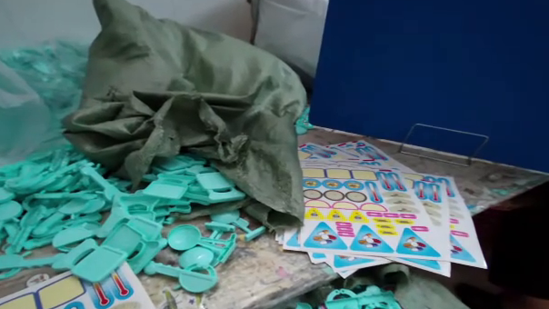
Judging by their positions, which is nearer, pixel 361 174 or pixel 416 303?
pixel 416 303

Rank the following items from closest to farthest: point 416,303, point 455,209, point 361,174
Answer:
point 416,303 < point 455,209 < point 361,174

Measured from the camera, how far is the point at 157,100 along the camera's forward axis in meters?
0.554

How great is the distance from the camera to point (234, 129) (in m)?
0.718

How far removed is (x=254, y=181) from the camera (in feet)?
1.557

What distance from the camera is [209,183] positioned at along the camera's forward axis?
0.453 meters

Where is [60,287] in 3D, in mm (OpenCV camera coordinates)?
(-257, 212, 297)

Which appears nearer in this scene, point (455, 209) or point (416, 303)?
point (416, 303)

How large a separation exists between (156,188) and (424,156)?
58.4 centimetres

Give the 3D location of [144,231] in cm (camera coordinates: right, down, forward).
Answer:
(-17.8, 14.0, 36.4)

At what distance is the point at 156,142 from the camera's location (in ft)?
1.452

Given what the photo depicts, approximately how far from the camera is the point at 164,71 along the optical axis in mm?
694

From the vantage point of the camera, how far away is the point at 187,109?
570 millimetres

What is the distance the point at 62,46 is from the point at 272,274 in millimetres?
903

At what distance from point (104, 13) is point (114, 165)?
531 mm

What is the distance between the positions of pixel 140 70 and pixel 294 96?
37.7 cm

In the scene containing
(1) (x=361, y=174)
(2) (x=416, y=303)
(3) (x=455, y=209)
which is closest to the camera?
(2) (x=416, y=303)

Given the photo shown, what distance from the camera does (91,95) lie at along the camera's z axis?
1.968ft

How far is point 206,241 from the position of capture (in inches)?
14.63

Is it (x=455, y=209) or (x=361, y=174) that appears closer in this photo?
(x=455, y=209)

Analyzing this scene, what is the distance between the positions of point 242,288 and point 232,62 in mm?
678

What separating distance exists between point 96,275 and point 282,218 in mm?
264

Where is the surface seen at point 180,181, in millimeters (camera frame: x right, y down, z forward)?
(-153, 60, 453)
